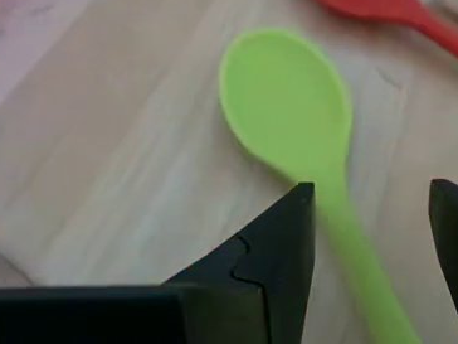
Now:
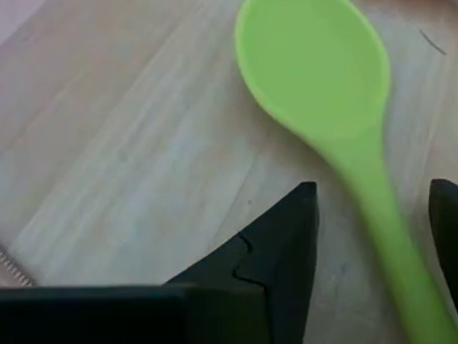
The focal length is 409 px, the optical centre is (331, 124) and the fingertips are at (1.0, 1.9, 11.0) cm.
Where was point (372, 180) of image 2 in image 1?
[338, 206]
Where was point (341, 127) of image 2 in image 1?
[311, 161]
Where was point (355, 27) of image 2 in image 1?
[321, 71]
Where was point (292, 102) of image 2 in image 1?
[268, 143]
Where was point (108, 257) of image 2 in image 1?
[119, 278]
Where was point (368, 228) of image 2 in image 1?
[336, 247]
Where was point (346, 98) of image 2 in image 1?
[314, 137]
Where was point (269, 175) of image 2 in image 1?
[252, 205]
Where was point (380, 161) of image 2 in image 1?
[344, 189]
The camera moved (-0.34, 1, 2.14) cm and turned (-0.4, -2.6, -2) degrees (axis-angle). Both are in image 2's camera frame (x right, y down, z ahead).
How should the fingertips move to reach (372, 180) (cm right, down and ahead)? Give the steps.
Match in image 1: (338, 206)
Lens distortion: small
Without the rotation = (338, 206) rotated by (0.4, 2.6, 2) degrees = (354, 204)
Shift in y = 204 − 180 = 24 px
Pixels from centre = 204 − 124 = 80 px
Depth = (focal length × move down − pixels from centre × move ahead) ÷ shift = (409 × 1 − 80 × 2.14) ÷ 24 = (409 − 171.2) ÷ 24 = 237.8 ÷ 24 = 9.9 cm
Right of the camera = (x − centre x) × depth ÷ focal length = (372 − 331) × 9.9 ÷ 409 = 1.0 cm
Down from the camera = (y − centre y) × depth ÷ focal length = (180 − 124) × 9.9 ÷ 409 = 1.4 cm
From the fingertips = (right, down, depth) − fingertips = (1.0, 1.4, 9.9) − (1.0, 1.9, 11.0) = (0.0, -0.5, -1.1) cm
Between the fingers? yes
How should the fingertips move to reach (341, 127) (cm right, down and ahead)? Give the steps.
Match in image 1: (311, 161)
Lens distortion: small
Without the rotation = (311, 161) rotated by (0.4, 2.6, 2) degrees = (328, 158)
Shift in y = 158 − 127 = 31 px
Pixels from centre = 158 − 124 = 34 px
Depth = (focal length × move down − pixels from centre × move ahead) ÷ shift = (409 × 1 − 34 × 2.14) ÷ 31 = (409 − 72.76) ÷ 31 = 336.24 ÷ 31 = 10.8 cm
Right of the camera = (x − centre x) × depth ÷ focal length = (341 − 331) × 10.8 ÷ 409 = 0.3 cm
Down from the camera = (y − centre y) × depth ÷ focal length = (127 − 124) × 10.8 ÷ 409 = 0.1 cm
From the fingertips = (right, down, depth) − fingertips = (0.3, 0.1, 10.8) − (1.0, 1.9, 11.0) = (-0.7, -1.8, -0.2) cm
Between the fingers? maybe
